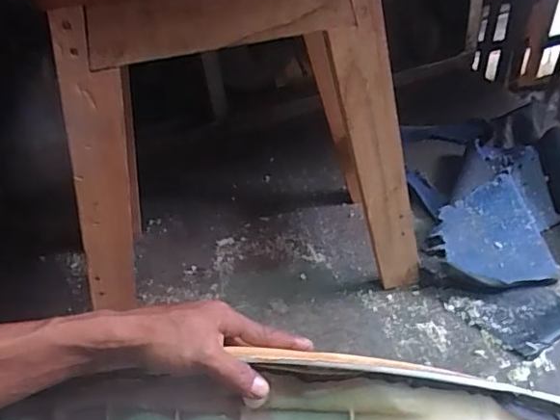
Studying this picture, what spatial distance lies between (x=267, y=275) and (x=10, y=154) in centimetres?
54.1

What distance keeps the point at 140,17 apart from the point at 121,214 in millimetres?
212

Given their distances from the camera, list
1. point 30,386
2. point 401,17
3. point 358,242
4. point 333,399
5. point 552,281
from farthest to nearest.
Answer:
point 401,17 > point 358,242 > point 552,281 > point 333,399 > point 30,386

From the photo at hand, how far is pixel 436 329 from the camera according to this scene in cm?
69.8

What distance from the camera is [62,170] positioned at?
1031 mm

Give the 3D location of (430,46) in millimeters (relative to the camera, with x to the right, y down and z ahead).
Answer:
(306, -327, 1108)

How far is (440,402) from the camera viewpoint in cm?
45.2

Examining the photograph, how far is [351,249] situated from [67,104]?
46.9 cm

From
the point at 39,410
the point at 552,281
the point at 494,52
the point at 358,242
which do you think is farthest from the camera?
the point at 494,52

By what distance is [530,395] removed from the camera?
1.472ft

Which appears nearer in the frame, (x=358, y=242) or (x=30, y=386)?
(x=30, y=386)

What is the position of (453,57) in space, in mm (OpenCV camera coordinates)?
(375, -324, 1172)

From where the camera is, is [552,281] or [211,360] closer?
[211,360]

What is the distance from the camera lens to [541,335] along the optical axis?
672 mm

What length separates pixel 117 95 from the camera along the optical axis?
0.52m

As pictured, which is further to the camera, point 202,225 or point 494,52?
point 494,52

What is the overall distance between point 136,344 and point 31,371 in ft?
0.24

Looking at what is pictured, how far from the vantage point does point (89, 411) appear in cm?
49.2

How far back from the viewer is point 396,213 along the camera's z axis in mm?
674

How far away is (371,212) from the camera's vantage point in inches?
26.55

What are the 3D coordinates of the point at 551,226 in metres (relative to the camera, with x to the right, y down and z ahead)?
(0.422, 0.028, 0.816)

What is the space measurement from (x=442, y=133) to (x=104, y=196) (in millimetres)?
687

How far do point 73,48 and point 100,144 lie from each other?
0.315 ft
